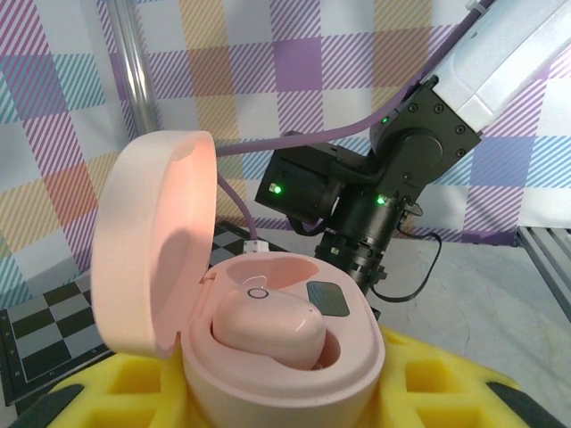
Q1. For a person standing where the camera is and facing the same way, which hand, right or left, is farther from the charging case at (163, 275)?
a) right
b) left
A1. a)

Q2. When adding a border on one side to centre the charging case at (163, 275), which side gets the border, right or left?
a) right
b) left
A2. b)

